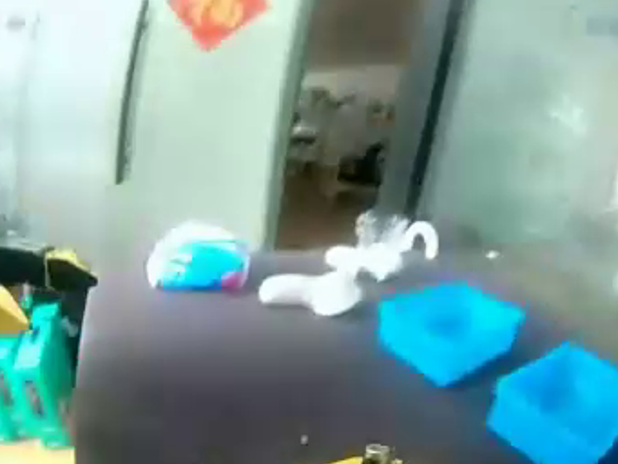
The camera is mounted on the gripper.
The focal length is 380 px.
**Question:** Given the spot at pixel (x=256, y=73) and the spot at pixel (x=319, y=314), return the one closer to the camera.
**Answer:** spot at pixel (x=319, y=314)

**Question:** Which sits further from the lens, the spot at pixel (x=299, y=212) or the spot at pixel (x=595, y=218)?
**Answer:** spot at pixel (x=299, y=212)

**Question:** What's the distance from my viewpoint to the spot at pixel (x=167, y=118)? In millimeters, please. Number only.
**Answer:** 1531

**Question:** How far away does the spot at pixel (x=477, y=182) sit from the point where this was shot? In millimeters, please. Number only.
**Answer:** 746

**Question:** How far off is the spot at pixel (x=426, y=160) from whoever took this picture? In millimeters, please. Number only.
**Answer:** 870

